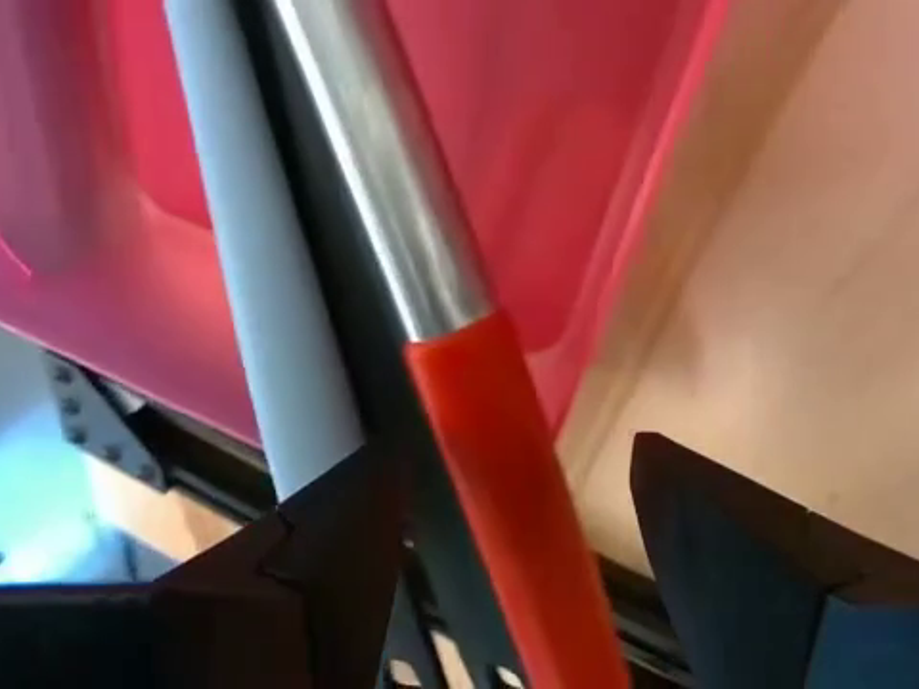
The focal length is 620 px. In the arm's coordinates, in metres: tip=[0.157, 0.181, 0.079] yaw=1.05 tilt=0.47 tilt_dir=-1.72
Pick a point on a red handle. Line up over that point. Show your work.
Red handle: at (489, 460)
Where the gripper would land: (522, 458)
Error right in the image ≈ -0.005 m
Error up in the image ≈ 0.002 m
Image right, in the arm's axes = (cos(yaw), sin(yaw)) = (cos(1.05), sin(1.05)) = (0.498, 0.867)
Image up, in the arm's axes = (-sin(yaw), cos(yaw)) = (-0.867, 0.498)
Move = error right · image right + error up · image up = -0.005 · (0.498, 0.867) + 0.002 · (-0.867, 0.498) = (-0.004, -0.003) m
Target = tip + move = (0.157, 0.181) + (-0.004, -0.003) = (0.153, 0.178) m
Distance to move = √((-0.004)² + (-0.003)²) = 0.005 m
Lined up already (within 0.02 m)? 0.005 < 0.02, so yes
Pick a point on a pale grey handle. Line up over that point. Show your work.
Pale grey handle: at (240, 288)
Where the gripper would land: (522, 458)
Error right in the image ≈ -0.058 m
Error up in the image ≈ 0.023 m
Image right, in the arm's axes = (cos(yaw), sin(yaw)) = (cos(1.05), sin(1.05)) = (0.498, 0.867)
Image up, in the arm's axes = (-sin(yaw), cos(yaw)) = (-0.867, 0.498)
Move = error right · image right + error up · image up = -0.058 · (0.498, 0.867) + 0.023 · (-0.867, 0.498) = (-0.049, -0.039) m
Target = tip + move = (0.157, 0.181) + (-0.049, -0.039) = (0.108, 0.142) m
Distance to move = √((-0.049)² + (-0.039)²) = 0.063 m
Lined up already (within 0.02 m)? 0.063 ≥ 0.02, so no
